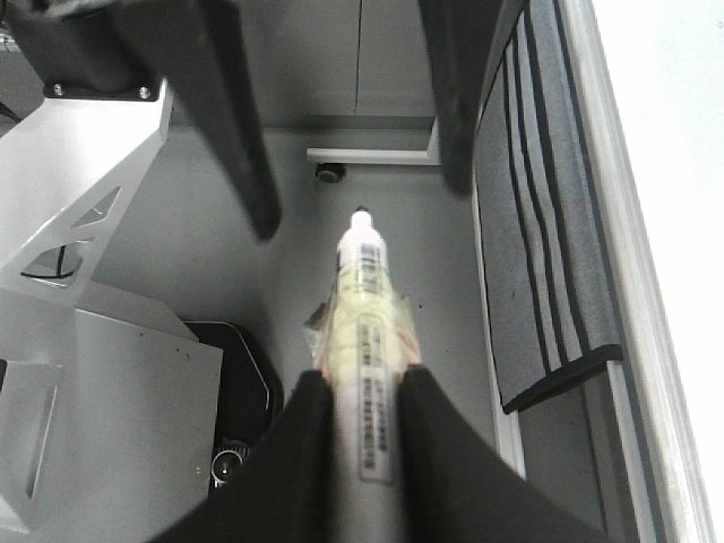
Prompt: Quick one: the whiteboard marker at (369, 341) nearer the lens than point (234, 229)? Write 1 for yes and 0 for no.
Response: 1

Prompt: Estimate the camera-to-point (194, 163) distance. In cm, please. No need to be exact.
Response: Approx. 128 cm

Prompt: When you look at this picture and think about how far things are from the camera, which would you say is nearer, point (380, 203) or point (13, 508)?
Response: Point (13, 508)

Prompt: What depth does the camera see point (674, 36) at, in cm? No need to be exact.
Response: Approx. 33 cm

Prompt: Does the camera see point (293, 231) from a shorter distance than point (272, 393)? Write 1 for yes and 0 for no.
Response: 0

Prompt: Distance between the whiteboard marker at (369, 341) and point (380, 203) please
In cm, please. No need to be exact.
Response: Approx. 114 cm

